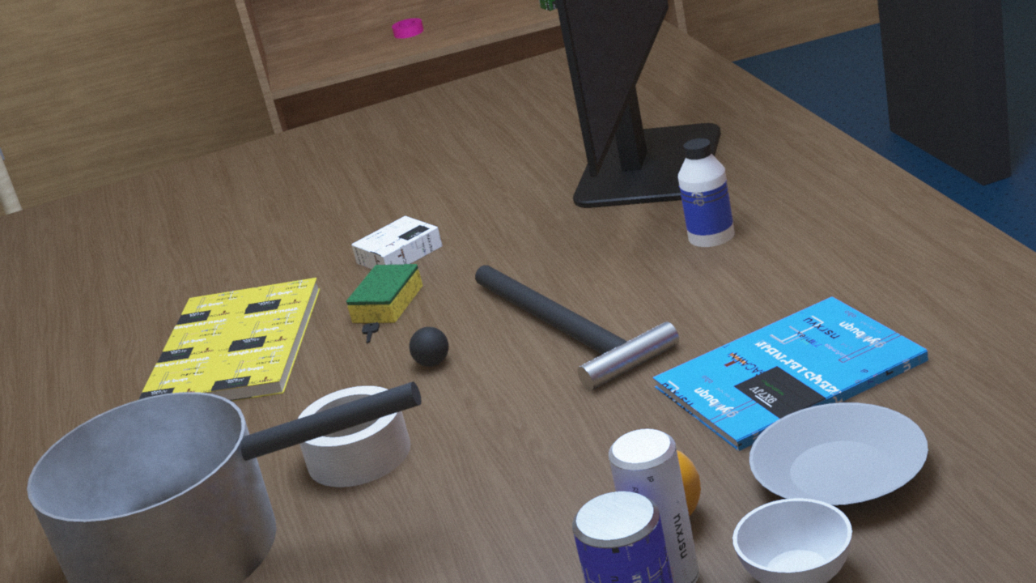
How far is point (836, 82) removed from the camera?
373.9cm

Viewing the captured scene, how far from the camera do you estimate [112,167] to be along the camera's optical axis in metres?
3.816

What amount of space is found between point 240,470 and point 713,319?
535mm

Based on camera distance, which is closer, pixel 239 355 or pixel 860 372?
pixel 860 372

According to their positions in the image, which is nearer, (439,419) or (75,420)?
(439,419)

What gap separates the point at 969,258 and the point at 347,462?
0.688 m

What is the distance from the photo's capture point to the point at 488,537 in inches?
52.75

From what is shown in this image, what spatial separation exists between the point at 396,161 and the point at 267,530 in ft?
2.919

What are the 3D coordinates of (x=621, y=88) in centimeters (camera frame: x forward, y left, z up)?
(182.8, -12.5, 24.5)

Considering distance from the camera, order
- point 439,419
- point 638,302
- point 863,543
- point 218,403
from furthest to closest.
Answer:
point 638,302, point 439,419, point 218,403, point 863,543

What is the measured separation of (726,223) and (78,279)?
2.899ft

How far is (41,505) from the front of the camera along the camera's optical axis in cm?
136.7

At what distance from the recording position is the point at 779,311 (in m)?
1.584

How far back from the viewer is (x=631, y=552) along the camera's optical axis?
110.3 cm

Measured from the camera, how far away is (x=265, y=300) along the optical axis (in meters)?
1.820

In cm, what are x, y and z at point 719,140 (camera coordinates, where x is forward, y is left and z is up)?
(200.8, -26.8, 20.0)

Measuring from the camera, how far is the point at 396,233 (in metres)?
1.887
